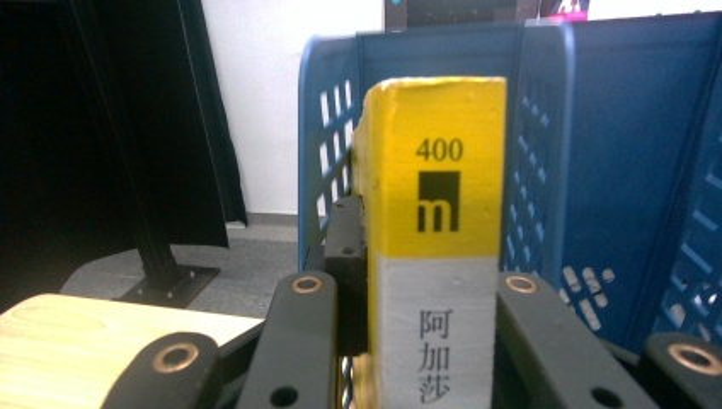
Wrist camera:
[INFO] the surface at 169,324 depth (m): 0.403
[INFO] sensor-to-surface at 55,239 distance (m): 1.236
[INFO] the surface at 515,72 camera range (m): 0.180
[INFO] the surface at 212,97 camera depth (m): 1.696
